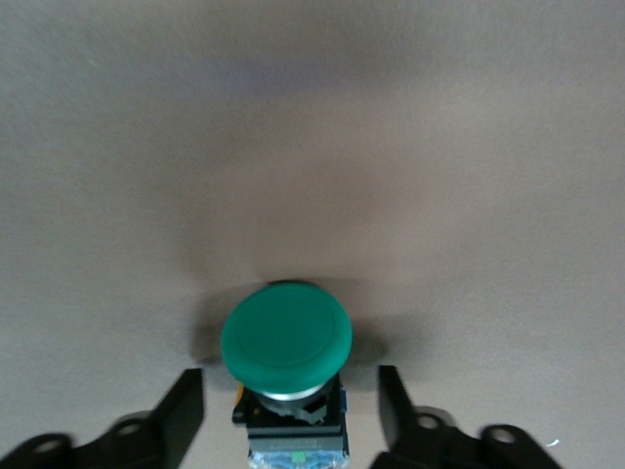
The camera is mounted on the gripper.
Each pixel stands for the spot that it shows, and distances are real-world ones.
Q1. How long would a straight line from the spot at [338, 24] to the spot at [495, 23] be?
A1. about 3.5 centimetres

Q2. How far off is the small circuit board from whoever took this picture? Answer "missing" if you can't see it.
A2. missing

Q3. Which is at a greater distance from the camera, the green-capped button or the spot at [52, 364]? Answer "missing" if you can't see it.
A3. the spot at [52, 364]

